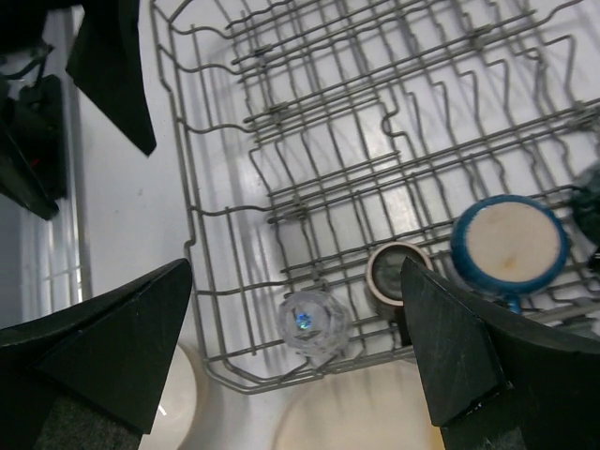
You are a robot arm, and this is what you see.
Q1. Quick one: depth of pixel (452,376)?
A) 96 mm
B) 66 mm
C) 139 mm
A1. A

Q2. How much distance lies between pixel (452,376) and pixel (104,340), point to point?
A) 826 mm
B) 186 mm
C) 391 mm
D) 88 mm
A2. D

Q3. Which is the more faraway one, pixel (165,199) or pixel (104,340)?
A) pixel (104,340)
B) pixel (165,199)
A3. B

